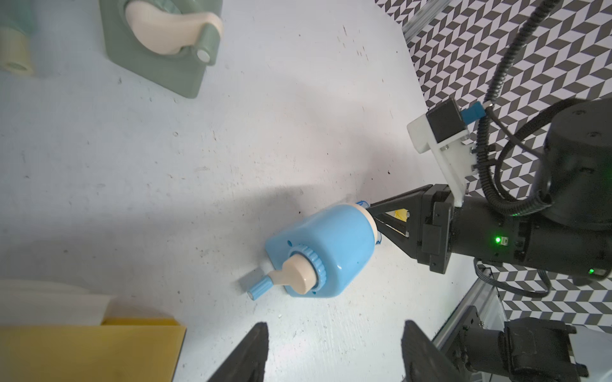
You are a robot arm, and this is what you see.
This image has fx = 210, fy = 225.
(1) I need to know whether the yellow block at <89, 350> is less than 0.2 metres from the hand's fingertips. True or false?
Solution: true
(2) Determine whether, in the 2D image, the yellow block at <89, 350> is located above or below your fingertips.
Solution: below
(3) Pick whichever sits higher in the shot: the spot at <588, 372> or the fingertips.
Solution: the fingertips
